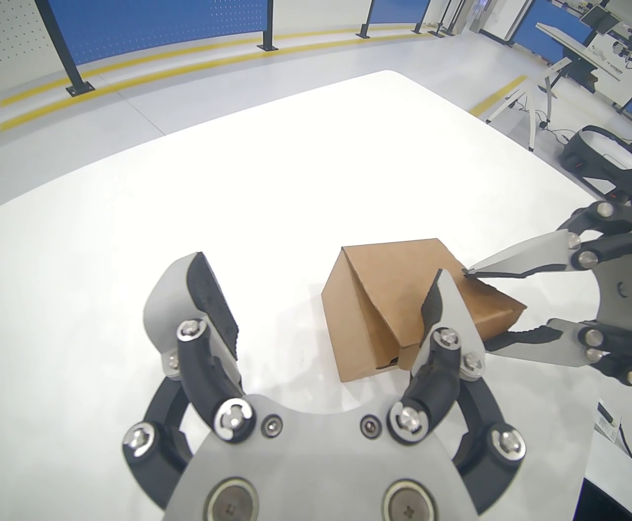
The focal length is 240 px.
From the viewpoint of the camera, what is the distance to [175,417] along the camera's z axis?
74mm

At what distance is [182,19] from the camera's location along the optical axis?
1351mm

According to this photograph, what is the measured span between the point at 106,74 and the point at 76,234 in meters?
1.976

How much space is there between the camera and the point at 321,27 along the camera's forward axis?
6.893 feet

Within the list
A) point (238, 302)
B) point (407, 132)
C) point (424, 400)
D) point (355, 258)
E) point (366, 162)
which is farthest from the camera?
point (407, 132)

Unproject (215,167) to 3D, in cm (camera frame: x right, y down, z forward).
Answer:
(-13.1, -11.7, 28.7)

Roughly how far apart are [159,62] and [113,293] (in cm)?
213.5

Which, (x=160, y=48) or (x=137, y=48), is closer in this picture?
(x=137, y=48)

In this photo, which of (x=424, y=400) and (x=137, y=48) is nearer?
(x=424, y=400)

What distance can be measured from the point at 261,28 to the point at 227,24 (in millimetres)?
271

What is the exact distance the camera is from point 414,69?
2279 millimetres

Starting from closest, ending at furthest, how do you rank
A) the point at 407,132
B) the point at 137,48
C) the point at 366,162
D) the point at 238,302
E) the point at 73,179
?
the point at 238,302 → the point at 73,179 → the point at 366,162 → the point at 407,132 → the point at 137,48

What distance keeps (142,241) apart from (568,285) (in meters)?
0.516

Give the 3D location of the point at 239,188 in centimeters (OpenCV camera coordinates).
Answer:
(-9.6, -8.6, 27.6)

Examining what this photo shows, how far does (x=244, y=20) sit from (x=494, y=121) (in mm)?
2289

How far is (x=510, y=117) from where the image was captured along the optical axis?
2.272 meters

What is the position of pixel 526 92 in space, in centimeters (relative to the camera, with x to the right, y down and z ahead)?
(168.9, -139.8, 177.7)

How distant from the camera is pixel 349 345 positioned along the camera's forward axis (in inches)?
6.47

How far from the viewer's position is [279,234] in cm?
25.4

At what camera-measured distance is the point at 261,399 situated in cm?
6.0

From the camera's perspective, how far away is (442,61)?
2.618m

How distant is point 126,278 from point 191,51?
2267 millimetres
